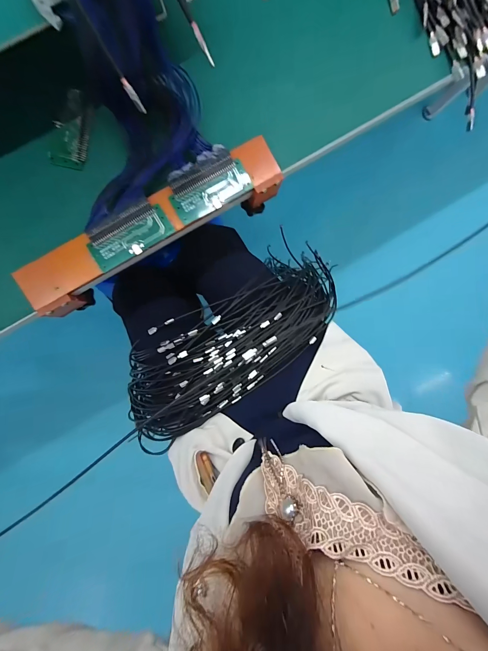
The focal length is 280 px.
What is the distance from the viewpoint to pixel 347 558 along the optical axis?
18.6 centimetres

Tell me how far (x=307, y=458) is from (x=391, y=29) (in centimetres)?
53.8

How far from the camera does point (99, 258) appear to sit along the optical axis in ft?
1.072

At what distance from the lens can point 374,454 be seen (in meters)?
0.208

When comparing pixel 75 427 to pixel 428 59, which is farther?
pixel 75 427

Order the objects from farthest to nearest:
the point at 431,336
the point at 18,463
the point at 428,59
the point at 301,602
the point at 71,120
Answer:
the point at 18,463, the point at 431,336, the point at 428,59, the point at 71,120, the point at 301,602

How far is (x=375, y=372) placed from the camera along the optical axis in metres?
0.467

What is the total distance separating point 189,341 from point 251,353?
0.338ft

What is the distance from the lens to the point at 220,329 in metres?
0.454

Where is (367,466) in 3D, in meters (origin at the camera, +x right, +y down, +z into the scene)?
(0.090, 0.102, 0.201)

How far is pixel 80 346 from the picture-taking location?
1404 millimetres

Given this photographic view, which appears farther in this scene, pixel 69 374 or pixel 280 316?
pixel 69 374

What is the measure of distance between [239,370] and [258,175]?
279 millimetres

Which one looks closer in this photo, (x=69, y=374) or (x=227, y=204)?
(x=227, y=204)

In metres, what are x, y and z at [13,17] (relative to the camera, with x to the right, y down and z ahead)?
(-0.197, -0.263, 0.238)

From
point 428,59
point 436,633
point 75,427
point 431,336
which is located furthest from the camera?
point 75,427

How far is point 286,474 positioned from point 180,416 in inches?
10.18

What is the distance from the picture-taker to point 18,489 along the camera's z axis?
4.130ft

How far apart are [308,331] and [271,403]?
0.147 meters

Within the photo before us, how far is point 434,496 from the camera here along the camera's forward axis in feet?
0.582

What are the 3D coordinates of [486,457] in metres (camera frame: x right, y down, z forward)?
(0.182, 0.099, 0.209)

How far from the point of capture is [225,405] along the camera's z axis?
44.0cm

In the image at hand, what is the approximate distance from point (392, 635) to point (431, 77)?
0.584m
